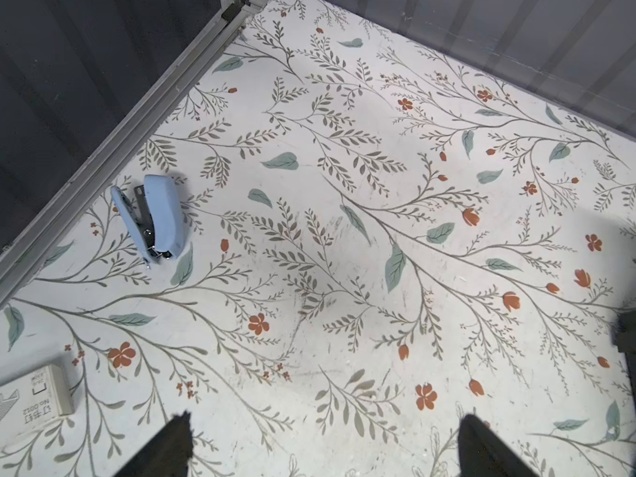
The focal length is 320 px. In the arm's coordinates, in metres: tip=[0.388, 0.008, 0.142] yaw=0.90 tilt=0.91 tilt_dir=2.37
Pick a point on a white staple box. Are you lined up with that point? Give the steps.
White staple box: at (7, 416)
Spot straight below the gripper: (298, 419)
Error right in the image ≈ -0.164 m
Error up in the image ≈ 0.003 m
Image right, in the arm's axes = (cos(yaw), sin(yaw)) = (cos(0.90), sin(0.90)) = (0.622, 0.783)
Image up, in the arm's axes = (-sin(yaw), cos(yaw)) = (-0.783, 0.622)
Move = error right * image right + error up * image up = -0.164 * (0.622, 0.783) + 0.003 * (-0.783, 0.622) = (-0.104, -0.127) m
Target = tip + move = (0.388, 0.008) + (-0.104, -0.127) = (0.284, -0.119) m
Length of the move = sqrt((-0.104)^2 + (-0.127)^2) = 0.164 m
Lined up (within 0.02 m)? 0.164 >= 0.02, so no
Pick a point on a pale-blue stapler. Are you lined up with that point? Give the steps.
Pale-blue stapler: at (159, 218)
Spot straight below the gripper: (298, 419)
Error right in the image ≈ -0.102 m
Error up in the image ≈ 0.119 m
Image right, in the arm's axes = (cos(yaw), sin(yaw)) = (cos(0.90), sin(0.90)) = (0.622, 0.783)
Image up, in the arm's axes = (-sin(yaw), cos(yaw)) = (-0.783, 0.622)
Move = error right * image right + error up * image up = -0.102 * (0.622, 0.783) + 0.119 * (-0.783, 0.622) = (-0.157, -0.006) m
Target = tip + move = (0.388, 0.008) + (-0.157, -0.006) = (0.231, 0.002) m
Length of the move = sqrt((-0.157)^2 + (-0.006)^2) = 0.157 m
Lined up (within 0.02 m)? 0.157 >= 0.02, so no
